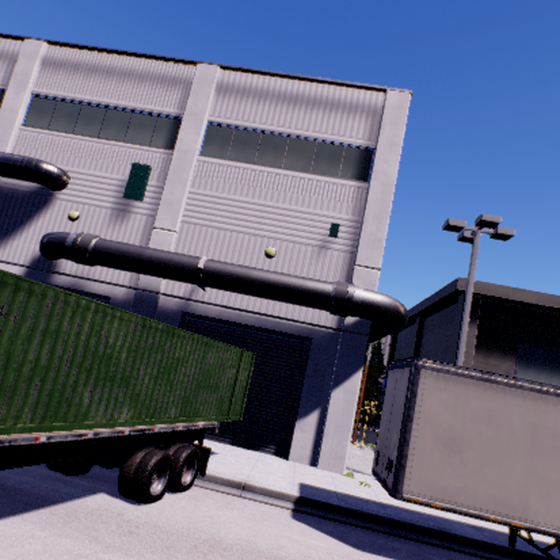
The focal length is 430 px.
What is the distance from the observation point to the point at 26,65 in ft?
62.8

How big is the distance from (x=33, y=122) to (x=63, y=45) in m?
3.74

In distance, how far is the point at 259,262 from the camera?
16846 millimetres

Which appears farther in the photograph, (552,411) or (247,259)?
(247,259)

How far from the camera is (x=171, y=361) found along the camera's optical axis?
941cm

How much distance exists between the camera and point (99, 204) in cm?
1772

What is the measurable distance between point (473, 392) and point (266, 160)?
1241 centimetres

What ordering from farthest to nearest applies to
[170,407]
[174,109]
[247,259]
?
[174,109] → [247,259] → [170,407]

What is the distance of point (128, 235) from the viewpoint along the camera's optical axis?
17.3 metres

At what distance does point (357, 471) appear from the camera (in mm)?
16893

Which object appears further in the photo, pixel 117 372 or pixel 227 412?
pixel 227 412

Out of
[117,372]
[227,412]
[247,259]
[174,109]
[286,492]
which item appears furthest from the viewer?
[174,109]

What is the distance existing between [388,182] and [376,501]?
446 inches

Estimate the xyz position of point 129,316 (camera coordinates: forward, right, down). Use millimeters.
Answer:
(7919, -2785, 688)

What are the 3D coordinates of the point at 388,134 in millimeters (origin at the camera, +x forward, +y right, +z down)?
(17599, 4278, -5708)

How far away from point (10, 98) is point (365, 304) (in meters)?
17.4

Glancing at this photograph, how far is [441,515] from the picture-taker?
39.2 feet

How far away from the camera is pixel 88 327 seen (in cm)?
700

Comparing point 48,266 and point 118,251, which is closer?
point 118,251

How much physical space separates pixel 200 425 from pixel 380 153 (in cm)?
1240

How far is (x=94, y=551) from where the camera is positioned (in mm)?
6167

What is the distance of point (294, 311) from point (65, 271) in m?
9.26

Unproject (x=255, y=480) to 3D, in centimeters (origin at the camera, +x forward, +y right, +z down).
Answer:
(1130, -66, 536)
